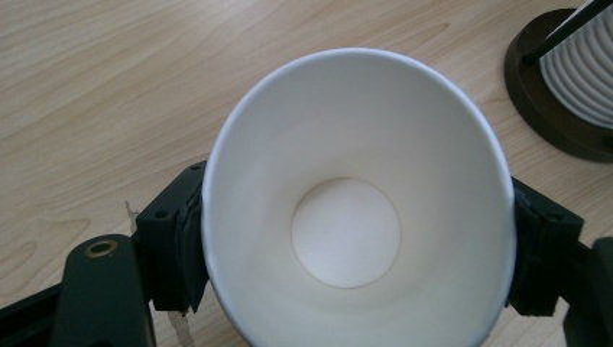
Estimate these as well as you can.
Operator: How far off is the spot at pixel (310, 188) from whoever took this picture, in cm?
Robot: about 13.7cm
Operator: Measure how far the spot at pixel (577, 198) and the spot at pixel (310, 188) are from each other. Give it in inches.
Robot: about 6.2in
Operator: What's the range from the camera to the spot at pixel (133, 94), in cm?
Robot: about 17.8cm
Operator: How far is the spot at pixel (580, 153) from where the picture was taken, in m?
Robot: about 0.181m
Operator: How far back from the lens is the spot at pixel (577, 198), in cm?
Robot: about 17.7cm
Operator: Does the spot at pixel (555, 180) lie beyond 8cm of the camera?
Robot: yes
